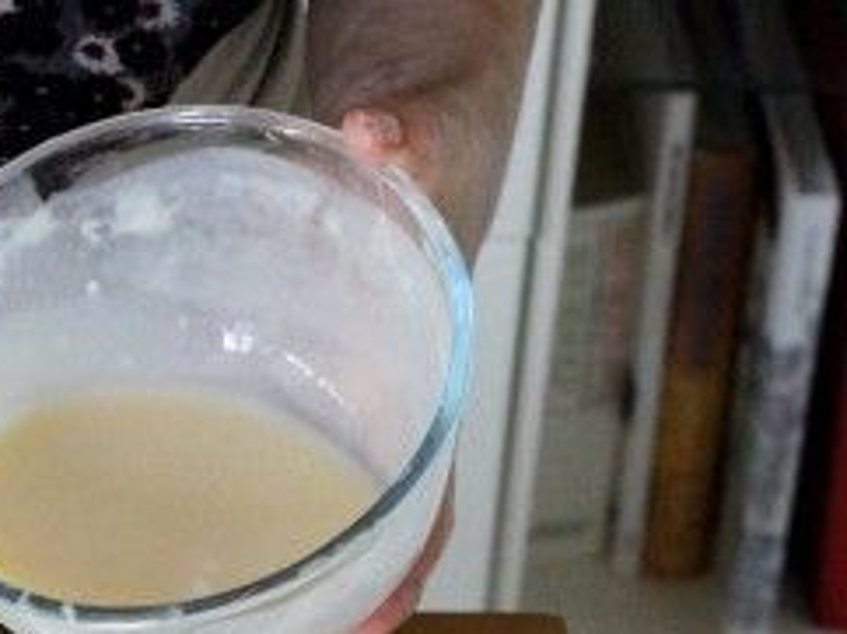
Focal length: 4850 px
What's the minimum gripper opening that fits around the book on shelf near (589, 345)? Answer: 3.0 cm
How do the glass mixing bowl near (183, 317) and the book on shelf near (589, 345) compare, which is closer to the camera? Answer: the glass mixing bowl
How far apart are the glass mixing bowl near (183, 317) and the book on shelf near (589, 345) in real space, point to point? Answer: 73.2 cm
